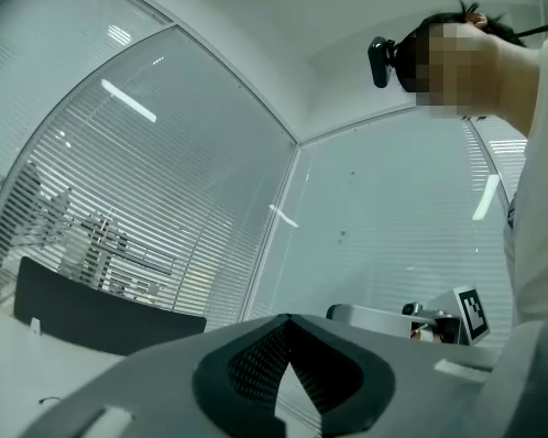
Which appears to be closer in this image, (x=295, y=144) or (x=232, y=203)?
(x=232, y=203)

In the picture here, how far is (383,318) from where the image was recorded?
102 millimetres

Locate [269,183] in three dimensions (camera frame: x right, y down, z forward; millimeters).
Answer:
(-34, -235, 1084)

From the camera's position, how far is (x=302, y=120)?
1.374 meters

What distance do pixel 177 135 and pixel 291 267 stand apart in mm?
850

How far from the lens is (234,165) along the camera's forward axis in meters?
0.915

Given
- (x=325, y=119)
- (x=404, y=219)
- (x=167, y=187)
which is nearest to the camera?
(x=404, y=219)

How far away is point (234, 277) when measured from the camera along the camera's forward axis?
0.862 metres

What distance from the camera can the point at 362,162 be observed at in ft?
2.688

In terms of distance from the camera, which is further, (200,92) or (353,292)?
(200,92)

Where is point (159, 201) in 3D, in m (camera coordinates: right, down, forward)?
(-0.489, -0.080, 0.643)

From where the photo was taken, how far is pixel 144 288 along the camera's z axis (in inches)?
21.90

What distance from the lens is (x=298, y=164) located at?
121.8 cm

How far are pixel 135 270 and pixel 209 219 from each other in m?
0.395

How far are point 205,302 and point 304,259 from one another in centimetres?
53.5

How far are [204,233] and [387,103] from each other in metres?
1.428

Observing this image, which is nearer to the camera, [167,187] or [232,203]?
[167,187]

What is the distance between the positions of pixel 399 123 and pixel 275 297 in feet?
4.001

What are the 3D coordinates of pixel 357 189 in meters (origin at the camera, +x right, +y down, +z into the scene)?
(0.411, -0.152, 0.767)

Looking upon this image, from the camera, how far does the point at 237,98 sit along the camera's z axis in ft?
3.061

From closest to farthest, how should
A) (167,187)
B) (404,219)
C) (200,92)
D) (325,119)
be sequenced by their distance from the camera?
(404,219)
(167,187)
(200,92)
(325,119)

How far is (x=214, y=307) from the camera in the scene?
75.7cm

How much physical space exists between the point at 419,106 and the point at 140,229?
159.8 cm
